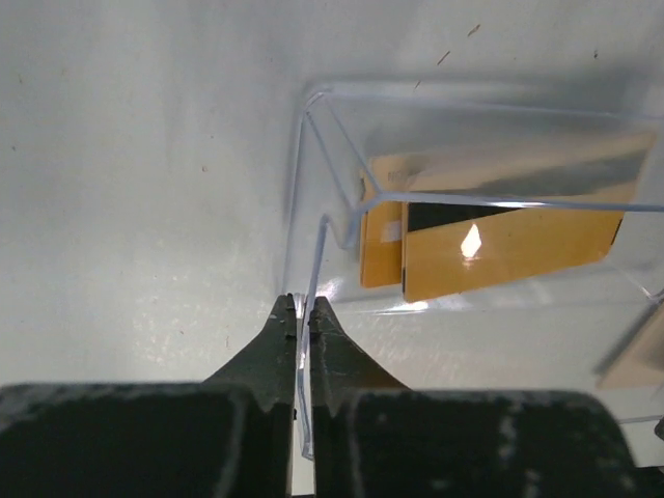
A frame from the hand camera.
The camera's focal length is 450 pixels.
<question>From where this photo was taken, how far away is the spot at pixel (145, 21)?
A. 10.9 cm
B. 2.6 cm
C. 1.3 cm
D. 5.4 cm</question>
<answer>A</answer>
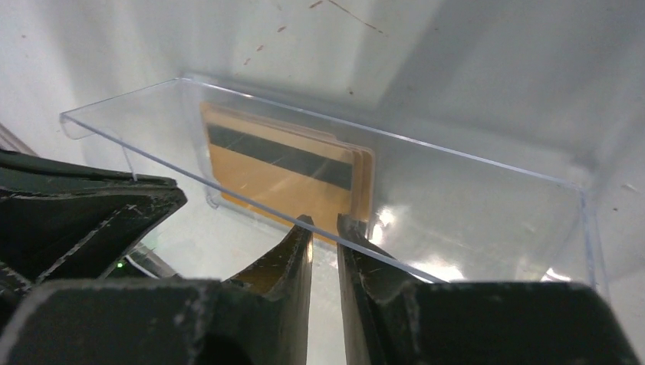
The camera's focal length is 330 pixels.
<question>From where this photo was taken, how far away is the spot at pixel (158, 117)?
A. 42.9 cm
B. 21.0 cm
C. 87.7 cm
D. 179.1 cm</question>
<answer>B</answer>
